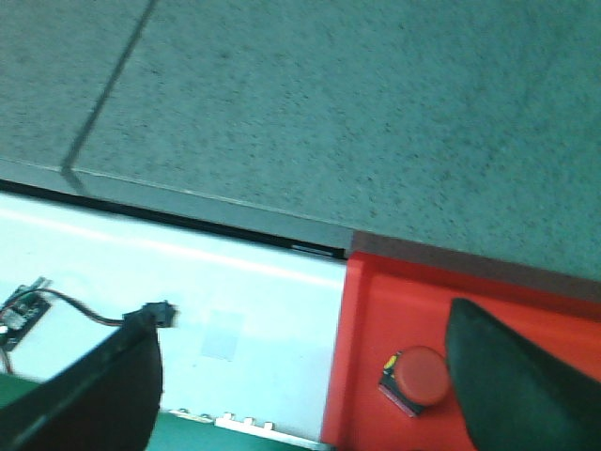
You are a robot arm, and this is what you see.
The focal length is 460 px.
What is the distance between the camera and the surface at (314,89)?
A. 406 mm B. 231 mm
A. 406 mm
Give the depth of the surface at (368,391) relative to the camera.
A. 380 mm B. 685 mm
A. 380 mm
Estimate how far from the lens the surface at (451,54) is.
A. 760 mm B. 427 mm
B. 427 mm
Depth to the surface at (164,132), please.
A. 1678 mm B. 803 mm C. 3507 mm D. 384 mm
D. 384 mm
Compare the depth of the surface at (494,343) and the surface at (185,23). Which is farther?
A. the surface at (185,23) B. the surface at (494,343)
A. the surface at (185,23)
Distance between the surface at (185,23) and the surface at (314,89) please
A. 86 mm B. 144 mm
B. 144 mm
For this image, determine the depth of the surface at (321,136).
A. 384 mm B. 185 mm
A. 384 mm
